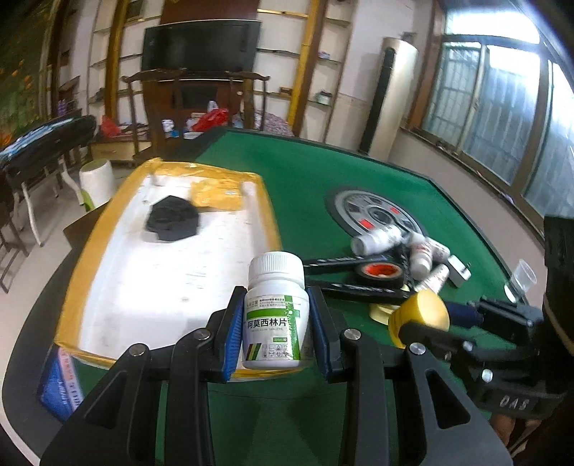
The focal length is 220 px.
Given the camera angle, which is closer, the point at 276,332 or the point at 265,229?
the point at 276,332

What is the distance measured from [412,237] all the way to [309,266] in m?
0.193

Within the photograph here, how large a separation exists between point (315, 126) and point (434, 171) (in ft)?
4.111

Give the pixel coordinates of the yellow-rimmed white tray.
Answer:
[83,287]

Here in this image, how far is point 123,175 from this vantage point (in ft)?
5.775

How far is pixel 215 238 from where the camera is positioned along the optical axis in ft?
0.852

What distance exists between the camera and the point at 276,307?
3.58 inches

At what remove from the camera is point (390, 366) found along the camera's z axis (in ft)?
0.202

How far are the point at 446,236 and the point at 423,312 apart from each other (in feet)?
1.344

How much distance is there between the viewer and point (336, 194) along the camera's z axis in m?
0.424

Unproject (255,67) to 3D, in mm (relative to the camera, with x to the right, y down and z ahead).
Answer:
(-200, -1659, 1704)

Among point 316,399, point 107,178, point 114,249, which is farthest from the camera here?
point 107,178

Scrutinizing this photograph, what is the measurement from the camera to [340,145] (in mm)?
2187

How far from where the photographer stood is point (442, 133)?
1414 mm

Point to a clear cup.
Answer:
(522,276)

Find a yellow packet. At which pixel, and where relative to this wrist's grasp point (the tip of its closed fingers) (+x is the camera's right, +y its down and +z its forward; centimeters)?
(215, 192), offset (-8.3, -9.6, 16.2)

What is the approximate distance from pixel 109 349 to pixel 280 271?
0.536 feet

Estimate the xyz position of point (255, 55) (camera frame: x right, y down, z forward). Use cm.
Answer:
(-19.7, -175.8, 160.5)

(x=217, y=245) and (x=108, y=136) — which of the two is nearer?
(x=217, y=245)

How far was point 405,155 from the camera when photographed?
5.594 feet

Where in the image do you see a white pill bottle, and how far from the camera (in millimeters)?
(275, 312), 90 millimeters
